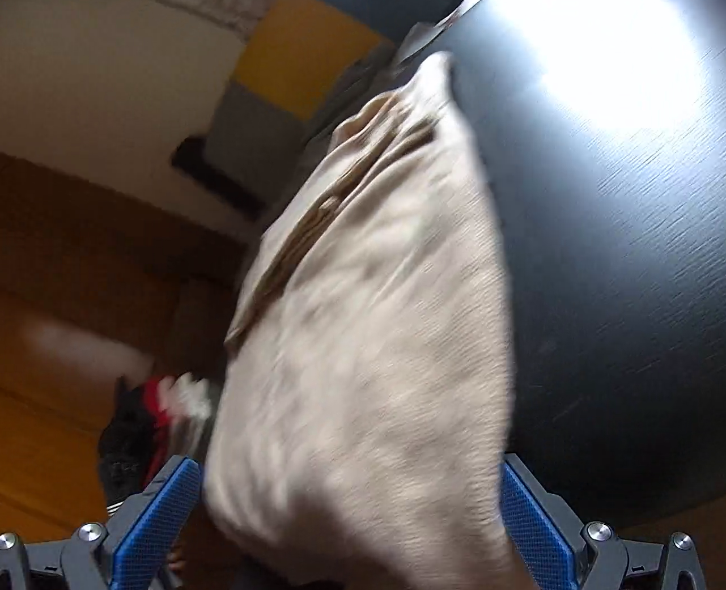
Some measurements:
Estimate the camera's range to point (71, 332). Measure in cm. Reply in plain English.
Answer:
The depth of point (71, 332) is 98.8 cm.
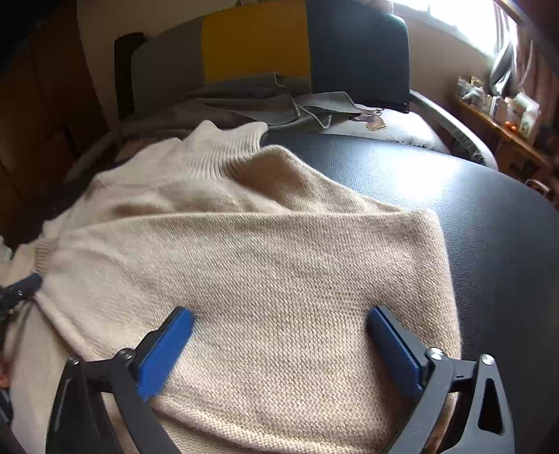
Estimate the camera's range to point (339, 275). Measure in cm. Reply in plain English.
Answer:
The depth of point (339, 275) is 11.7 cm.
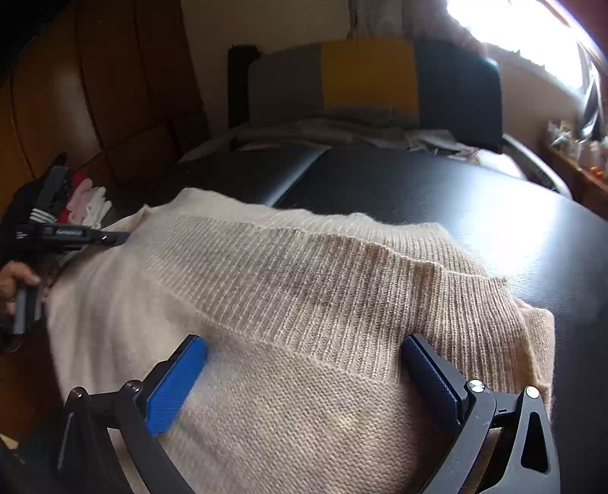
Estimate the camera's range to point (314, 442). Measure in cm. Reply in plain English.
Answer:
The depth of point (314, 442) is 7.8 cm.
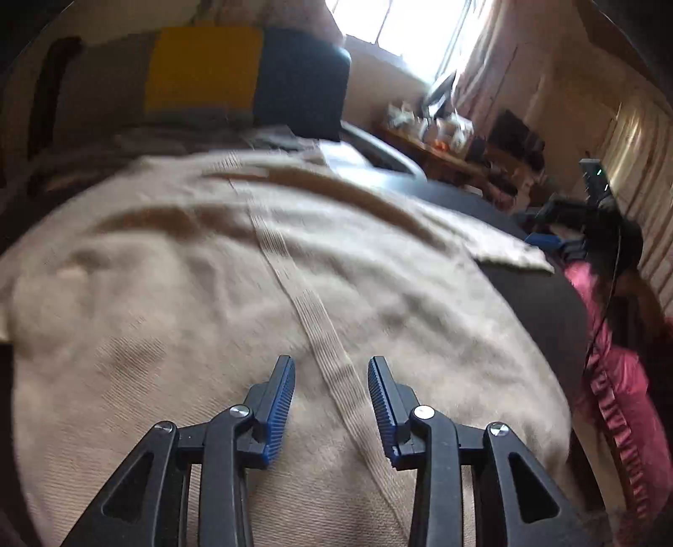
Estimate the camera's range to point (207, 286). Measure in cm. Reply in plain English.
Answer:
The depth of point (207, 286) is 15.8 cm.
